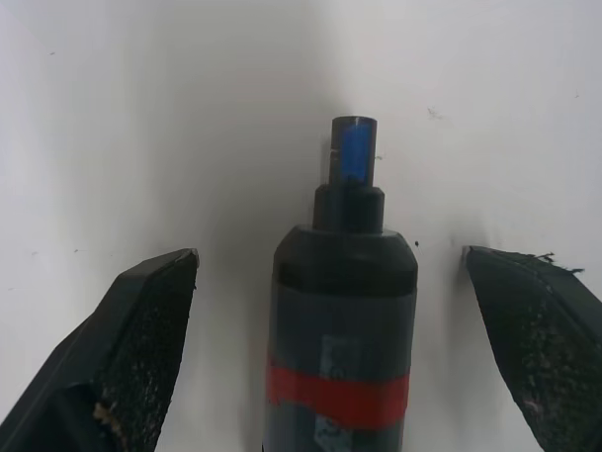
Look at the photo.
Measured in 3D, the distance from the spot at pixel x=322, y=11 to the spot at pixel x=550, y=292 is 81 mm.
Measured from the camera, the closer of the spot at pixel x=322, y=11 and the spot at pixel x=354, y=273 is the spot at pixel x=354, y=273.
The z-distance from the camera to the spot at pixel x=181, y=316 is 87 mm.
